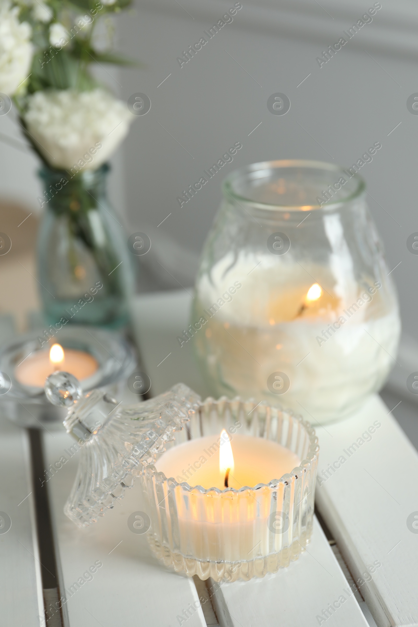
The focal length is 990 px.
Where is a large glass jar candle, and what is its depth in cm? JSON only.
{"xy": [295, 292], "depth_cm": 53.2}
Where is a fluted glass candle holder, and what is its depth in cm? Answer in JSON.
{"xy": [183, 505], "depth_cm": 43.1}
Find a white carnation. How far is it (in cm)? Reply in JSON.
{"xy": [77, 127], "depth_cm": 59.5}
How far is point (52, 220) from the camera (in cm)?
63.5
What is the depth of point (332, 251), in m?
0.510
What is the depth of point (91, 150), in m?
0.608
